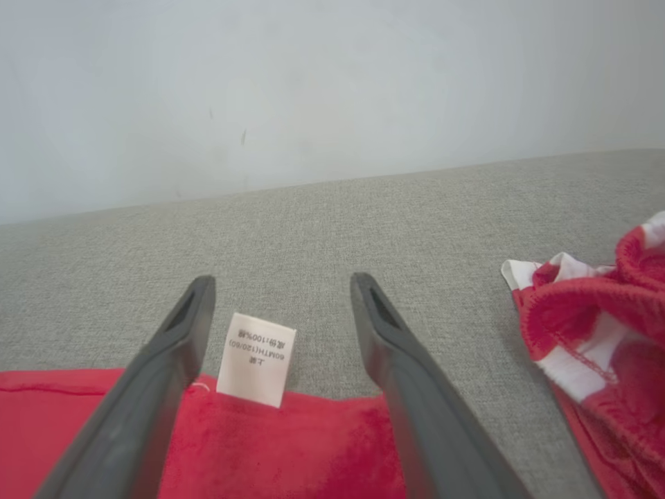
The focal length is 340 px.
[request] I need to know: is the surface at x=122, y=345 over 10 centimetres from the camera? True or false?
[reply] true
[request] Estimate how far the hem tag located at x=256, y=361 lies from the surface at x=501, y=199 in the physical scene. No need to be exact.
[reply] 20 centimetres
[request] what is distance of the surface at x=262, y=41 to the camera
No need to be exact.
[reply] 35 centimetres
